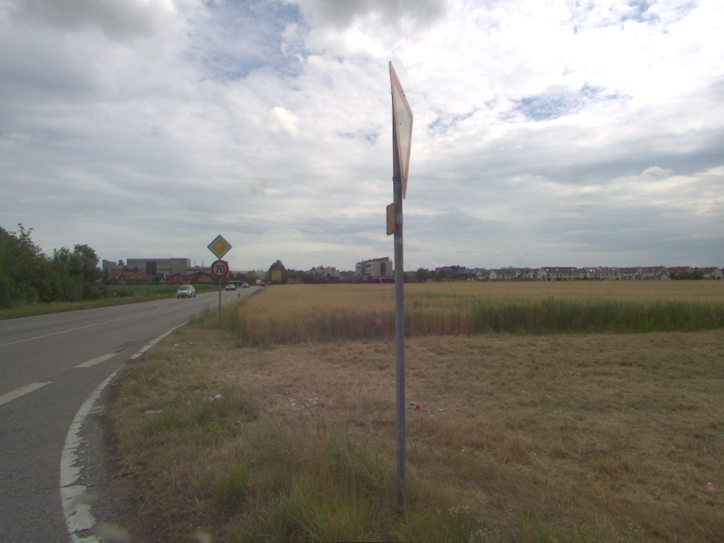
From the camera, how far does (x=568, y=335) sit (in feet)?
43.3

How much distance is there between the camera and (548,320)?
1432 cm

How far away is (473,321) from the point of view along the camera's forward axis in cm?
1330

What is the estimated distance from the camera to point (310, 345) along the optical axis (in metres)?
10.9

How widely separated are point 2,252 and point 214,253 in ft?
122

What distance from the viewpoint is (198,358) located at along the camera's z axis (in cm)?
906

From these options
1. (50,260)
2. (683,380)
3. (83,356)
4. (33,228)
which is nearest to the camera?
(683,380)

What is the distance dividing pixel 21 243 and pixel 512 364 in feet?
155

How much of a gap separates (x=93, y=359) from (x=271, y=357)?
3538mm

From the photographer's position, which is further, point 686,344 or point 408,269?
point 686,344

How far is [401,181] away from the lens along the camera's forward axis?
3044 millimetres

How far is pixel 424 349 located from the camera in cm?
1026

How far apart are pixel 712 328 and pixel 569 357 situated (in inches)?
356

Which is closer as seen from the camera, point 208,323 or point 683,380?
point 683,380

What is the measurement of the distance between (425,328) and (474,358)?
3.64 m

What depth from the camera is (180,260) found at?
14821 mm

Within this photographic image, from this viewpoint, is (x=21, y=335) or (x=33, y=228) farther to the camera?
(x=33, y=228)

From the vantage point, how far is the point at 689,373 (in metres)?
8.00

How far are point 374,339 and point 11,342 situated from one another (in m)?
10.2

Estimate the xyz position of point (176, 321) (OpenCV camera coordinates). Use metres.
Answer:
(-7.66, 1.98, 18.39)

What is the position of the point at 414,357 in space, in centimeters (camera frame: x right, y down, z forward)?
(111, 175, 935)

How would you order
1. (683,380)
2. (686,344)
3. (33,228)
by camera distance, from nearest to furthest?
(683,380)
(686,344)
(33,228)

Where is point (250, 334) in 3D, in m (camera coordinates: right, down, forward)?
(-3.15, 1.72, 12.56)
